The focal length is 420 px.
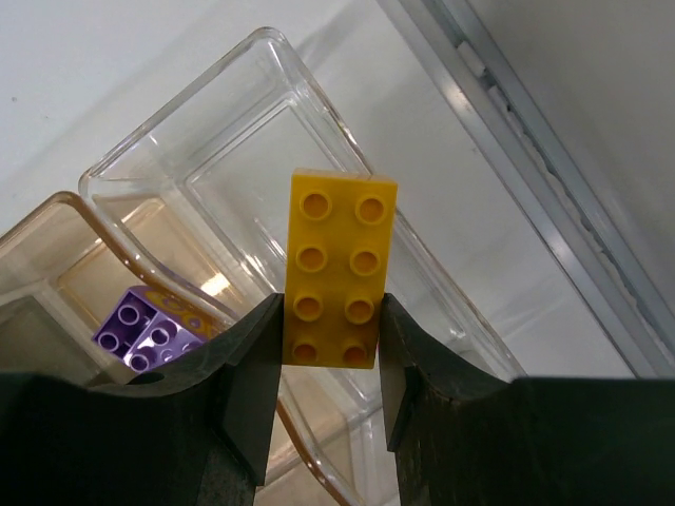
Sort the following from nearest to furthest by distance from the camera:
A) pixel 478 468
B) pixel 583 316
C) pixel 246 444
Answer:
pixel 478 468 → pixel 246 444 → pixel 583 316

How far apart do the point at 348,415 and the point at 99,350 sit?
13.0cm

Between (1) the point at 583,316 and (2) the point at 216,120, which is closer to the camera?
(2) the point at 216,120

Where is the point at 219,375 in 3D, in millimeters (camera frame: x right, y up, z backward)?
(-24, -24, -78)

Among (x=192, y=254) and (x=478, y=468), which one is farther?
(x=192, y=254)

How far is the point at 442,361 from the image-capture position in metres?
0.086

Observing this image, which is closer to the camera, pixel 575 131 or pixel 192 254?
pixel 192 254

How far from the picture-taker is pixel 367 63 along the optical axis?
0.602 feet

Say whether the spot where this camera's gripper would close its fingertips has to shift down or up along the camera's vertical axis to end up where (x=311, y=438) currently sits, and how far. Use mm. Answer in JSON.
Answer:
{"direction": "down", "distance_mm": 79}

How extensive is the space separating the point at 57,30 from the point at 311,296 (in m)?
0.166

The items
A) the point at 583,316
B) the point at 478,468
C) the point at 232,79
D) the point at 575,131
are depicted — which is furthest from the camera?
the point at 575,131

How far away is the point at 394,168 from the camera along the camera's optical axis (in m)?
0.193

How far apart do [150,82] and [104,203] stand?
7.4 cm

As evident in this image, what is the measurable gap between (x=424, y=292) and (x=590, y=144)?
134 millimetres

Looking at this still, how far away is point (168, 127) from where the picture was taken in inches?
7.30

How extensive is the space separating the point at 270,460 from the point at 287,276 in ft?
0.466

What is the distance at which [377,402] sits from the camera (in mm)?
216

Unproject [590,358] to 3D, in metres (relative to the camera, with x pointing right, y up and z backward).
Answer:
(0.128, -0.057, -0.216)

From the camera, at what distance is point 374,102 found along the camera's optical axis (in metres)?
0.187

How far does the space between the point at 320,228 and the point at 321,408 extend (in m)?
0.128

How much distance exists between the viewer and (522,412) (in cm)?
3.3

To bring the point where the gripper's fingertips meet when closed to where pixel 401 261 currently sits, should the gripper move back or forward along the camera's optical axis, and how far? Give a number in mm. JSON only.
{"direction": "forward", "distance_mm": 52}

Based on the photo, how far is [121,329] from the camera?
0.596 ft

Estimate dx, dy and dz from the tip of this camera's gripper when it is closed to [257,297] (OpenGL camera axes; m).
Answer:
(-0.038, -0.004, -0.054)

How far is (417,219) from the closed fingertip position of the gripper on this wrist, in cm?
7.1

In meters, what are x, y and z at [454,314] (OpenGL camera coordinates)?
(0.054, -0.032, -0.208)

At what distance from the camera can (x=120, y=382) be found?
0.208 metres
